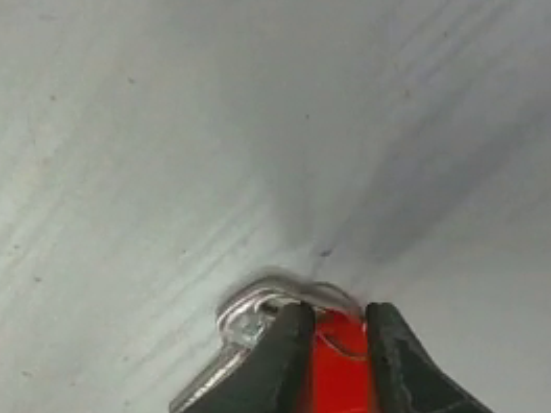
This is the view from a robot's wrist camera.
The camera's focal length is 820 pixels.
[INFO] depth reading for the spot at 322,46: 121 millimetres
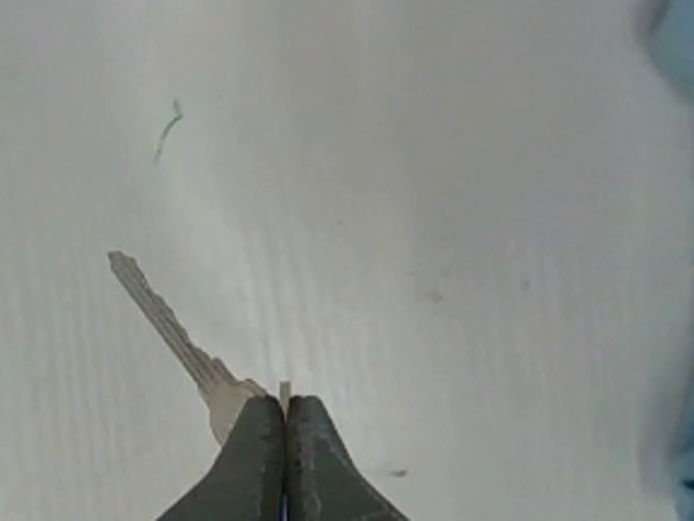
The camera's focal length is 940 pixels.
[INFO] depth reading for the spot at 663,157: 270 millimetres
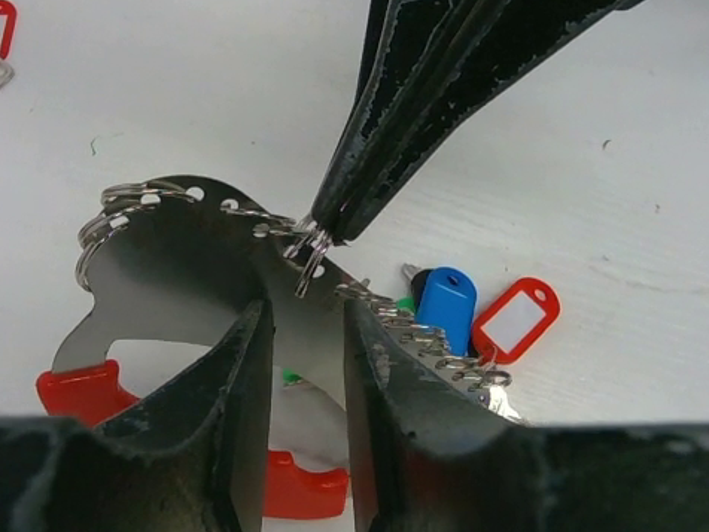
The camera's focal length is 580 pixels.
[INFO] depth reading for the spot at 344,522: 211 millimetres
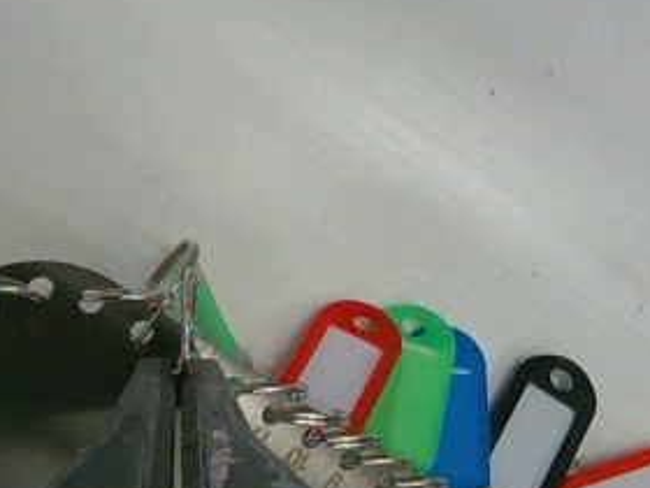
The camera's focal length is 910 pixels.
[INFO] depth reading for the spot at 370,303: 235 millimetres
